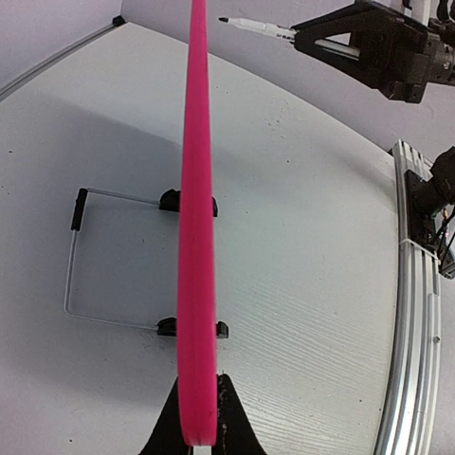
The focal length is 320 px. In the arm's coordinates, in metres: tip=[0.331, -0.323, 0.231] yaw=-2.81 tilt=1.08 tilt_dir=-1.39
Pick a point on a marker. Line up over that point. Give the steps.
Marker: pixel (265, 28)
Where the gripper would land: (144, 407)
Error right in the picture ≈ 0.039 m
Error up in the picture ≈ 0.230 m
Picture right, in the arm's axes = (cos(yaw), sin(yaw)) = (cos(-2.81), sin(-2.81)) = (-0.946, -0.326)
Picture up, in the arm's axes = (-sin(yaw), cos(yaw)) = (0.326, -0.946)
Move = error right * picture right + error up * picture up = 0.039 * (-0.946, -0.326) + 0.230 * (0.326, -0.946) = (0.038, -0.230) m
Target = tip + move = (0.331, -0.323) + (0.038, -0.230) = (0.369, -0.553) m
Length of the move = sqrt(0.038^2 + (-0.230)^2) = 0.233 m
Lined up before the move (within 0.02 m)? 0.233 >= 0.02, so no
